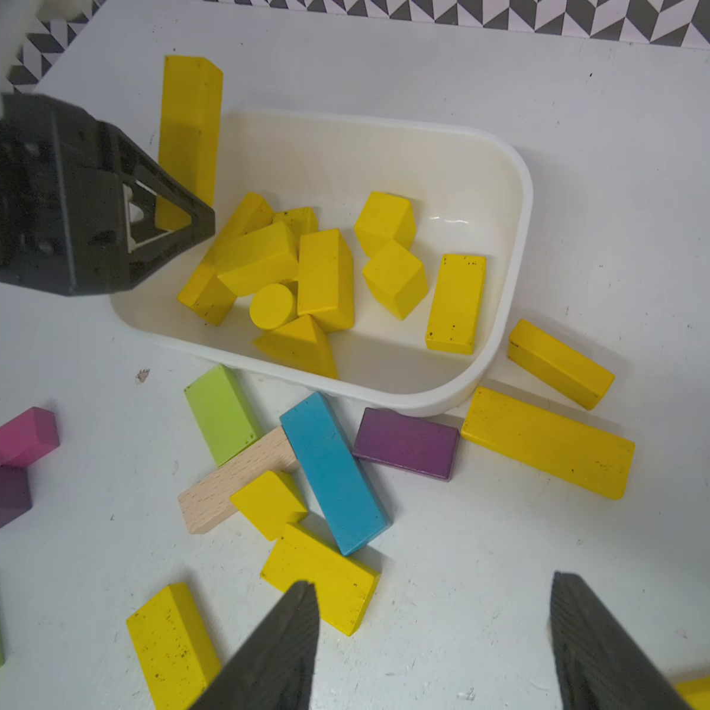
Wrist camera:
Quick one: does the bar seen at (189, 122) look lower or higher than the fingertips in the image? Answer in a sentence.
The bar seen at (189, 122) is higher in the image.
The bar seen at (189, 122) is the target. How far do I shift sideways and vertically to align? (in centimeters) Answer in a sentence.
The offset is 13 cm to the left and 10 cm up.
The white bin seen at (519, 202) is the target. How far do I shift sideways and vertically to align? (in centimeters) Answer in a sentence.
The offset is 6 cm to the right and 7 cm up.
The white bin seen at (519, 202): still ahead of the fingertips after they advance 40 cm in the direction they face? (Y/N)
N
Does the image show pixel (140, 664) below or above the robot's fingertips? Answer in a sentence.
In the image, pixel (140, 664) is below the robot's fingertips.
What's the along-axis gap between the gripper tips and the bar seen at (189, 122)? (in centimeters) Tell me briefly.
Close to 19 cm.
